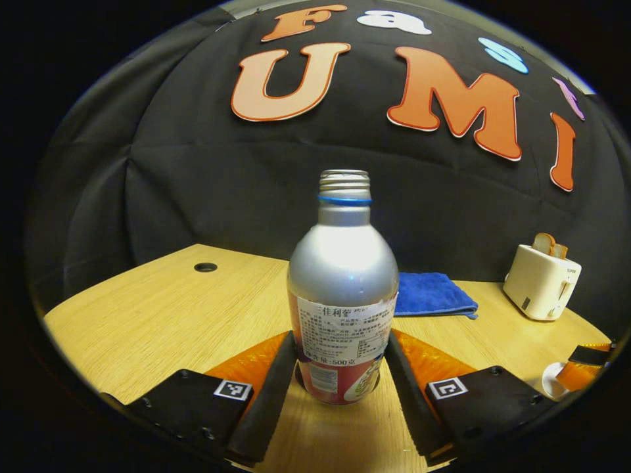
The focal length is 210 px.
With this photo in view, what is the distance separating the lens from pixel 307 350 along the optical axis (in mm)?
106

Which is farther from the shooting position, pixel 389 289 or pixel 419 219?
pixel 419 219

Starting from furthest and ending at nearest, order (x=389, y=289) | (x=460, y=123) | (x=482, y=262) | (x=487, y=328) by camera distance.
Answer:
(x=482, y=262) → (x=460, y=123) → (x=487, y=328) → (x=389, y=289)

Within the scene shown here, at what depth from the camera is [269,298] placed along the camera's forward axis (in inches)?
14.08

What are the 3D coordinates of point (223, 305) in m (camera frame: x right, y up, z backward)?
(-0.160, -0.131, -0.316)

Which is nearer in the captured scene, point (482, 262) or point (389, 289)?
point (389, 289)

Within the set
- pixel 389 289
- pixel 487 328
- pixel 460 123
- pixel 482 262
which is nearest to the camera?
pixel 389 289

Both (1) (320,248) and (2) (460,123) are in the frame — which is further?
(2) (460,123)

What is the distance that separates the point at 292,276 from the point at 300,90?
505mm

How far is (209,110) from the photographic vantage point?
0.430m

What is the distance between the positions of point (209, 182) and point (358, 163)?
382 millimetres

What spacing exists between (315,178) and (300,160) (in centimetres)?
5.8

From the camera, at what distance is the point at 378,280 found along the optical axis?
0.090 metres

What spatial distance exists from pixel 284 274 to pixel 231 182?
0.286 m

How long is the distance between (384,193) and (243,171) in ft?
1.106

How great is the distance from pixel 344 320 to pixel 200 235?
0.583 meters

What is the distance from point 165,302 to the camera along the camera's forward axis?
28.6 centimetres

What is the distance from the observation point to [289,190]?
471mm

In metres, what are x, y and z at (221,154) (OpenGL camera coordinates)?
(-0.247, 0.236, -0.466)

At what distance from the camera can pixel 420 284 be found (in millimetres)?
402

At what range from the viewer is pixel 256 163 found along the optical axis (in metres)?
0.461

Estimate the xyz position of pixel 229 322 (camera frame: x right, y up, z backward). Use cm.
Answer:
(-13.3, -14.4, -27.5)

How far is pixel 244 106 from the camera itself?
0.416 m
